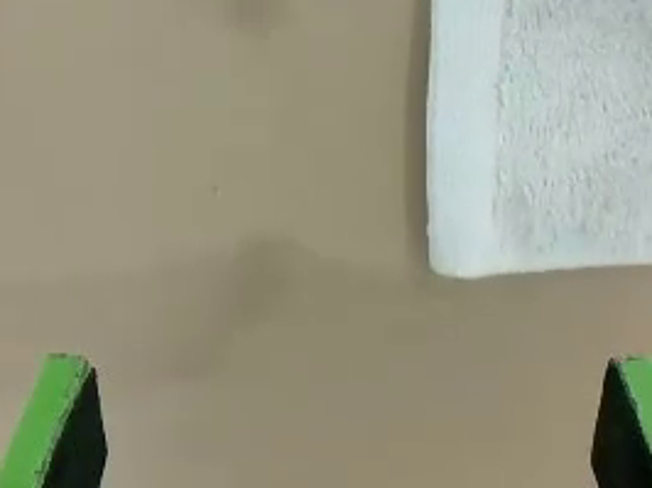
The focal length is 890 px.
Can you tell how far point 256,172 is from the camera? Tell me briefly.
Depth: 20.8 centimetres.
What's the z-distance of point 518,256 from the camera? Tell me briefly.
About 21.8 centimetres from the camera.
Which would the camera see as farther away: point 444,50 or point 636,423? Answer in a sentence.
Point 444,50 is more distant.
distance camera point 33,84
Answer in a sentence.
It's 19.7 centimetres away.
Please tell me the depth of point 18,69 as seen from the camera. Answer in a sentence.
Its depth is about 19.6 centimetres.
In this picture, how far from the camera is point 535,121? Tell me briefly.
Estimated at 20.2 centimetres.
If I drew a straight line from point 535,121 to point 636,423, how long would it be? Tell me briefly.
Best guess: 9.6 centimetres.
